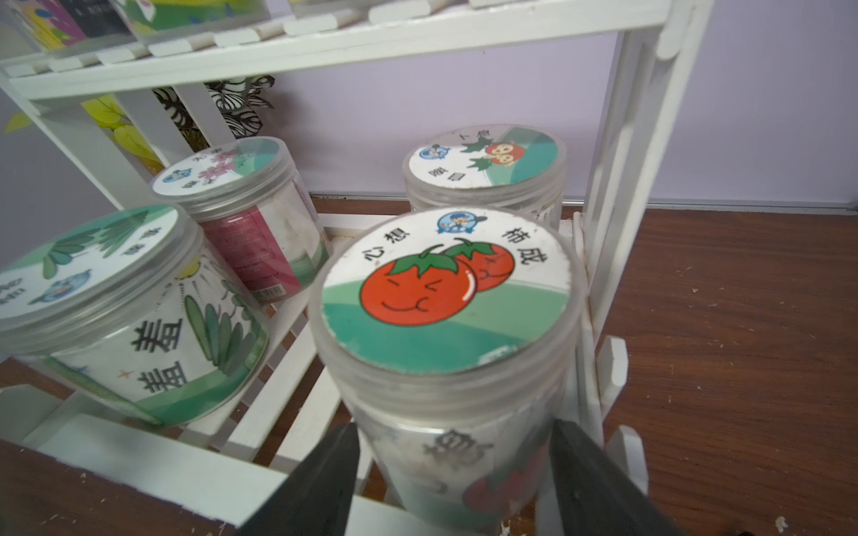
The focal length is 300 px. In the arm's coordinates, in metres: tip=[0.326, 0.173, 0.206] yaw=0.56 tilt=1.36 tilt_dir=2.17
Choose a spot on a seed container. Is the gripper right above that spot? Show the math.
Seed container: pixel (446, 287)
Spot straight below the gripper: (460, 443)
Offset right in the picture ≈ 0.002 m
Offset up in the picture ≈ 0.026 m
Picture right, in the arm's axes = (cos(yaw), sin(yaw)) = (cos(0.56), sin(0.56)) = (0.847, 0.531)
Picture up, in the arm's axes = (-sin(yaw), cos(yaw)) = (-0.531, 0.847)
Move = offset right · picture right + offset up · picture up = 0.002 · (0.847, 0.531) + 0.026 · (-0.531, 0.847) = (-0.012, 0.023) m
Goal = tip + move = (0.326, 0.173) + (-0.012, 0.023) = (0.314, 0.196) m
Length of the move = √((-0.012)² + 0.023²) = 0.026 m
Lined up (within 0.02 m)? 0.026 ≥ 0.02, so no
